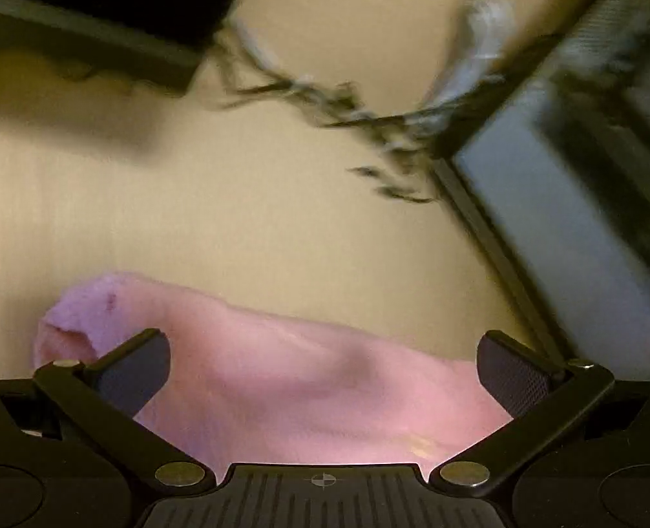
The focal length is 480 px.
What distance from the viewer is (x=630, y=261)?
15.01 inches

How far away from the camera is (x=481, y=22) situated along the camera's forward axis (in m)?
0.44

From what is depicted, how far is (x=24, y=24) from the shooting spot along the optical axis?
132 mm

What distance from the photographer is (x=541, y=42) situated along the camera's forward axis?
44.0cm

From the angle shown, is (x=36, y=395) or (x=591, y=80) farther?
(x=591, y=80)

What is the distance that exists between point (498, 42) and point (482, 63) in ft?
0.10

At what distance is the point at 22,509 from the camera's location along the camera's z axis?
5.2cm

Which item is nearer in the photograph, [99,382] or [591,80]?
[99,382]

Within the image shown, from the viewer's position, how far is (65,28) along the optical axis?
5.54 inches

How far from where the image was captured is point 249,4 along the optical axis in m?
0.37

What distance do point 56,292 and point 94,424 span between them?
0.15 m

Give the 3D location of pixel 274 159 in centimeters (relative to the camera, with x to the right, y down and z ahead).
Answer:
(-3.9, -8.0, 37.4)

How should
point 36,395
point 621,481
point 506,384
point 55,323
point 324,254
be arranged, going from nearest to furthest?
point 621,481
point 36,395
point 506,384
point 55,323
point 324,254

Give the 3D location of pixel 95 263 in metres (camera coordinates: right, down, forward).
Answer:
(-0.111, 0.001, 0.221)

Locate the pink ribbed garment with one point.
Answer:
(294, 379)

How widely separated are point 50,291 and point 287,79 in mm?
298

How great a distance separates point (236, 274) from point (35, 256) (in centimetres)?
11.4

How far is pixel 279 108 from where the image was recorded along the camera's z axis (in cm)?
42.9
